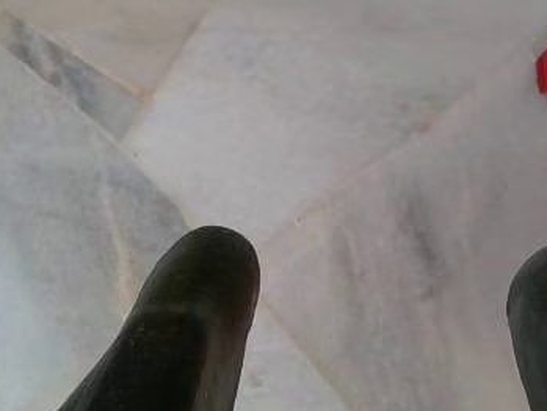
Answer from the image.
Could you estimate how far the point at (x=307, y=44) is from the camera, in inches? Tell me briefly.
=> The camera sees the point at (x=307, y=44) at a depth of 27.8 inches.
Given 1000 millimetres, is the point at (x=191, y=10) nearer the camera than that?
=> yes
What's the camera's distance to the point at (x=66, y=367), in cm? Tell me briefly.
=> The camera sees the point at (x=66, y=367) at a depth of 66.7 centimetres.
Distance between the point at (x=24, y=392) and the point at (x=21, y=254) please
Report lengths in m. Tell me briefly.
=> Between the point at (x=24, y=392) and the point at (x=21, y=254), the distance is 0.143 metres.
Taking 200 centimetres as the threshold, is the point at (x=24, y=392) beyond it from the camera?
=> no
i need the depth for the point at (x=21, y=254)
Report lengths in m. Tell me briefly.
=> Along the camera's viewing axis, the point at (x=21, y=254) is 0.694 metres out.
